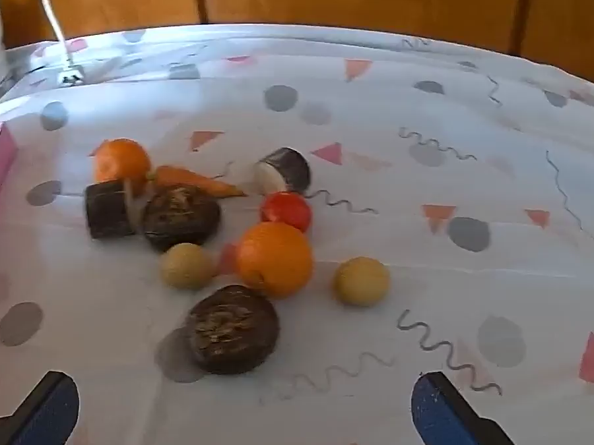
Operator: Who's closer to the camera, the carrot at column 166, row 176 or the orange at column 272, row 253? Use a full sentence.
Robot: When the carrot at column 166, row 176 and the orange at column 272, row 253 are compared by distance to the camera, the closer is the orange.
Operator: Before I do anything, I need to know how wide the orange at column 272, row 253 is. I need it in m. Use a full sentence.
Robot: To grasp the orange at column 272, row 253, the gripper must open about 0.038 m.
